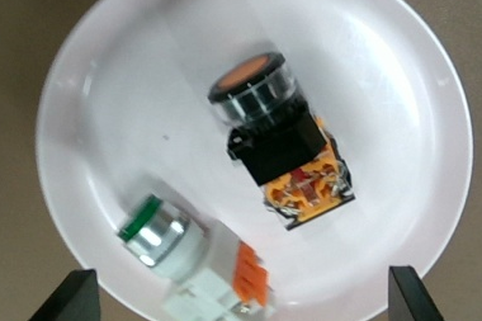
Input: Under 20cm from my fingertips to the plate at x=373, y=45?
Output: Yes
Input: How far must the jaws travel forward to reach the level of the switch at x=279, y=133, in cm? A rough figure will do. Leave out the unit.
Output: 3
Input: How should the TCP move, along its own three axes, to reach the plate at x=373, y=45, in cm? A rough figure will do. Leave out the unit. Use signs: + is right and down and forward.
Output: [5, -8, 5]
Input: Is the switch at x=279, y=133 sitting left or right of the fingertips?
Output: right
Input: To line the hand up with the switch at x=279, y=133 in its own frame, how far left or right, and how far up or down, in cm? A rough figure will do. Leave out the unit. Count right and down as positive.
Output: [1, -4]
